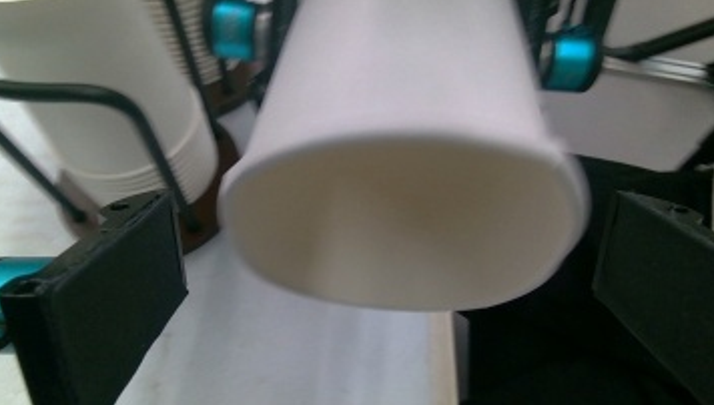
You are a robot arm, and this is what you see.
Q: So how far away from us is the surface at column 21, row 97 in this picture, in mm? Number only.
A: 137
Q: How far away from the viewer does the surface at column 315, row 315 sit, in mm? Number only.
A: 242
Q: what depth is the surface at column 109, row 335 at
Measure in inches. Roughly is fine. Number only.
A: 3
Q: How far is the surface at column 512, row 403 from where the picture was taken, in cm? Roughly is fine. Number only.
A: 36
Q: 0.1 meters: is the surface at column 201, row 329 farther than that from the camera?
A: Yes
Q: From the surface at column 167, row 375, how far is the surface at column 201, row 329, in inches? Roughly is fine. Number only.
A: 1
